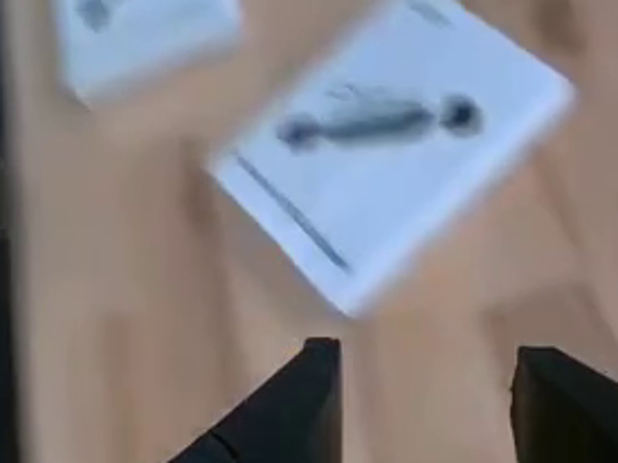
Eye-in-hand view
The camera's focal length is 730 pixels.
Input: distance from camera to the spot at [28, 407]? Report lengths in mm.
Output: 301 millimetres
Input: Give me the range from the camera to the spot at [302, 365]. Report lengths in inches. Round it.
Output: 4 inches
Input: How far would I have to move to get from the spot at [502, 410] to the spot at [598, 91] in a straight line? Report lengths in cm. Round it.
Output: 12 centimetres
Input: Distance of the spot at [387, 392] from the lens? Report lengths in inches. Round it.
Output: 10 inches
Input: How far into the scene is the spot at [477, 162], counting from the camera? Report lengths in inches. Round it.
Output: 10 inches
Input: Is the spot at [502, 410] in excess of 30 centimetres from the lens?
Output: no
